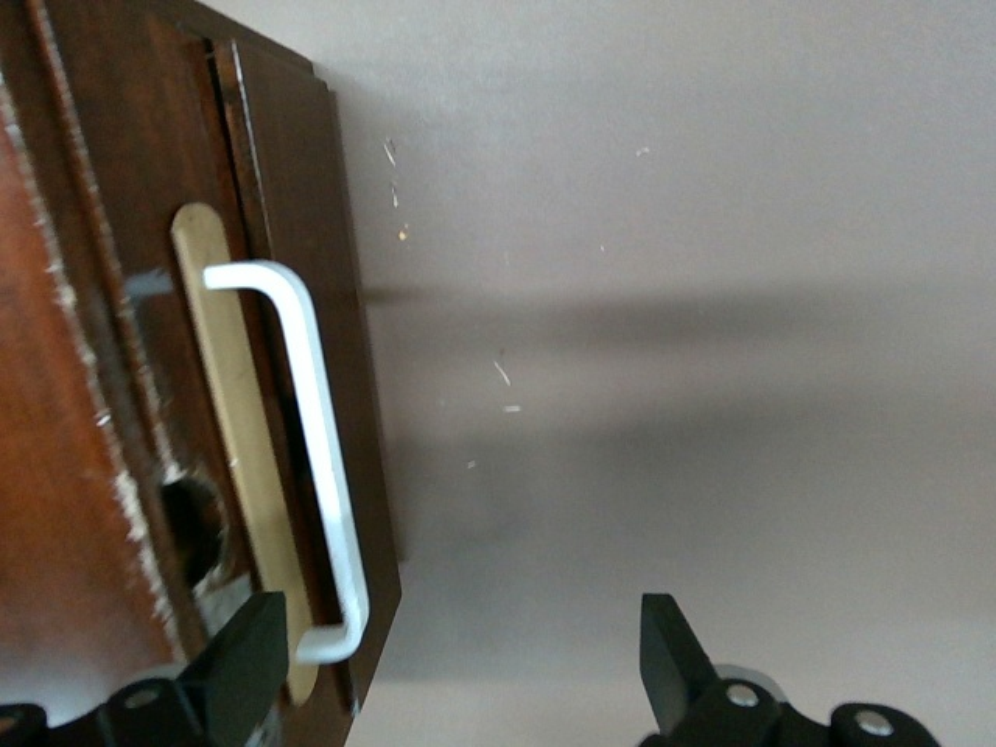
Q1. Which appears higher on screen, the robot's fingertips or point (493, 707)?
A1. The robot's fingertips are higher in the camera image.

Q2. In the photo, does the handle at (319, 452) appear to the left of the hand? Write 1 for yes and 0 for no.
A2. 1

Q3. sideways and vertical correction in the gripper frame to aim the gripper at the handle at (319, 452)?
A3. Go 5.8 cm left and 3.0 cm up.

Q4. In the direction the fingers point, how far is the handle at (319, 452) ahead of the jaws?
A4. The handle at (319, 452) is 6.3 cm ahead.

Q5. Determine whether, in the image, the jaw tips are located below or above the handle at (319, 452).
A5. The jaw tips appear below the handle at (319, 452) in the image.

